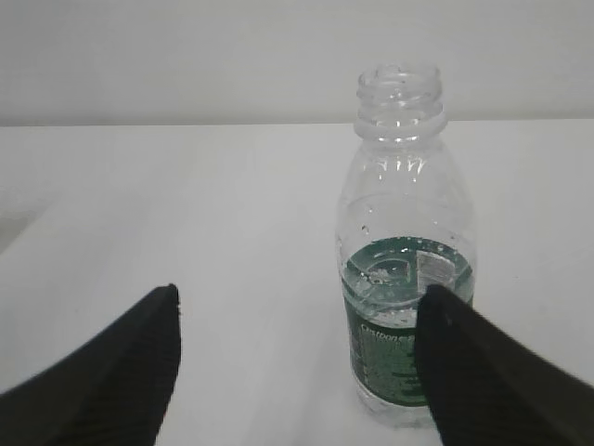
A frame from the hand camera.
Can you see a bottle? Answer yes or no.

yes

